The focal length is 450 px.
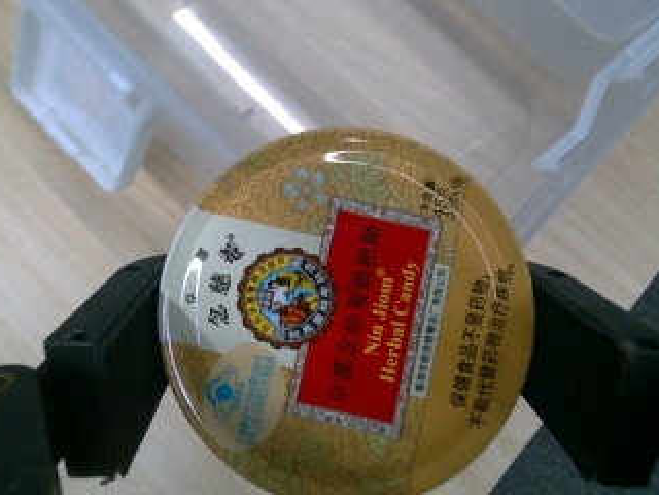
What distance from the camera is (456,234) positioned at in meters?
0.083

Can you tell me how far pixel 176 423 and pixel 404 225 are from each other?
187mm

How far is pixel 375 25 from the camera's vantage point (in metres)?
0.279

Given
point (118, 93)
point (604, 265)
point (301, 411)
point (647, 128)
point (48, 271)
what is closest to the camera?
point (301, 411)

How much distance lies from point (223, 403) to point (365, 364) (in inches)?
1.03

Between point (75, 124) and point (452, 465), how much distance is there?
19.1cm

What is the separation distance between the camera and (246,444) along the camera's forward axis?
78 mm

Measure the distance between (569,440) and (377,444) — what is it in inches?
1.25

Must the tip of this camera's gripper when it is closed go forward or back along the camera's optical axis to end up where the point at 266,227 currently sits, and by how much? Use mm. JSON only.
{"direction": "back", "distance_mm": 33}

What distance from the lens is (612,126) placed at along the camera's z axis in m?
0.180

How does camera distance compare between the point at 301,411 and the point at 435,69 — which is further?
the point at 435,69

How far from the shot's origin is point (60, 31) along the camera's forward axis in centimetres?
15.1

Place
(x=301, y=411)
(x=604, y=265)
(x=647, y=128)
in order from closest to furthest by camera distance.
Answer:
1. (x=301, y=411)
2. (x=604, y=265)
3. (x=647, y=128)

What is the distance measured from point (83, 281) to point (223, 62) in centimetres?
14.7

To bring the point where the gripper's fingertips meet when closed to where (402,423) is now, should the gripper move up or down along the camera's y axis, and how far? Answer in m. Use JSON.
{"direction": "down", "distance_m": 0.024}

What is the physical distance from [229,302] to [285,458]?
0.095 ft

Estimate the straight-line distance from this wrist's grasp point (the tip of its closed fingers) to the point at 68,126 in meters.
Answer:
0.146

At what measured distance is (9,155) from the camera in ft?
0.749

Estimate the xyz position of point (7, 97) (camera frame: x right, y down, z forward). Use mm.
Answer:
(-180, -83, 234)

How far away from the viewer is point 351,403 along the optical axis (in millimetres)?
79

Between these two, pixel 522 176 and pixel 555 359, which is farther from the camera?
pixel 522 176

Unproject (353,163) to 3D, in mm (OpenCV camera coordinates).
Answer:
(4, -15, 82)

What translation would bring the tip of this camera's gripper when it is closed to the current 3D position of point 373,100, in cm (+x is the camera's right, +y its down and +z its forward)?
(2.7, -9.4, 15.7)

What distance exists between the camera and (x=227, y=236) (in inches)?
3.13

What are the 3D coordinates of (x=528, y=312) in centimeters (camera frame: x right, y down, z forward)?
(3.5, 1.2, 8.3)

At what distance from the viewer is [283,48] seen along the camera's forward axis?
267mm

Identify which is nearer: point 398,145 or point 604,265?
point 398,145
